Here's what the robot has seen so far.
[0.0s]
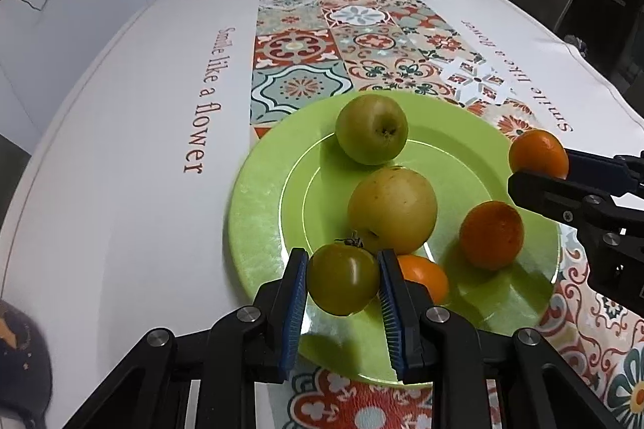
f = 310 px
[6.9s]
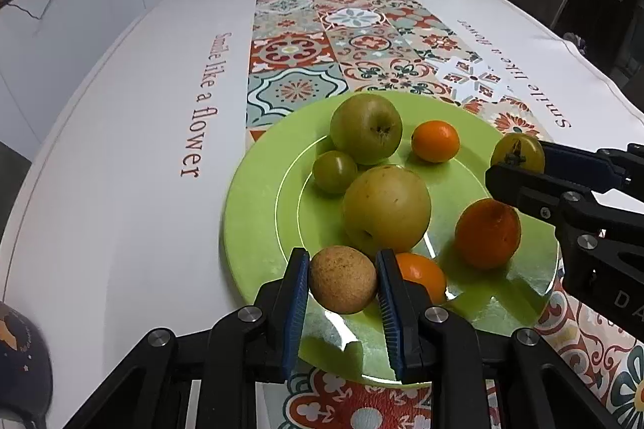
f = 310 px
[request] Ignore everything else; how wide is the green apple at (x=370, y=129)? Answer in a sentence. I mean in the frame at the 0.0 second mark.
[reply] A grasp on the green apple at (x=370, y=129) requires a jaw opening of about 1.9 inches.
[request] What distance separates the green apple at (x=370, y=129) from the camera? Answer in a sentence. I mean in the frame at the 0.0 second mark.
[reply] Judging by eye, the green apple at (x=370, y=129) is 7.5 inches from the camera.
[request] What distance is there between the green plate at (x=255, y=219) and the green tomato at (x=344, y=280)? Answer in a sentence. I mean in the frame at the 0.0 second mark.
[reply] The 3D distance between the green plate at (x=255, y=219) and the green tomato at (x=344, y=280) comes to 3.5 inches.
